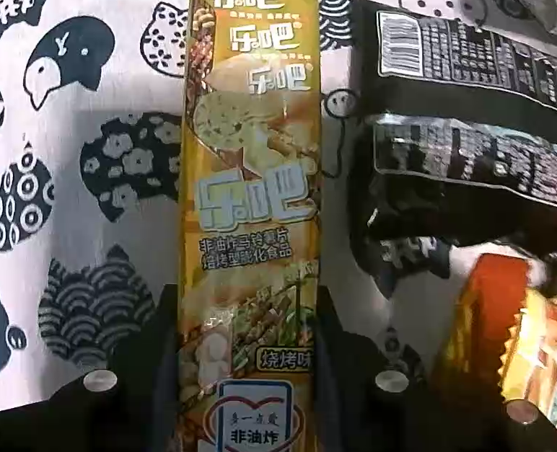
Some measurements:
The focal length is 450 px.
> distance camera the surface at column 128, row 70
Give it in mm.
141 mm
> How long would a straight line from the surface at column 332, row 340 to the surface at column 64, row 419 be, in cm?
5.8 cm
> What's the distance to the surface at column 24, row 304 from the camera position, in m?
0.130 m
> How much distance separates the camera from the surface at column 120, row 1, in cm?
14.5 cm
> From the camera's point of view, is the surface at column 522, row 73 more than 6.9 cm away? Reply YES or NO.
YES
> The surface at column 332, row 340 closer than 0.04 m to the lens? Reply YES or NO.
NO
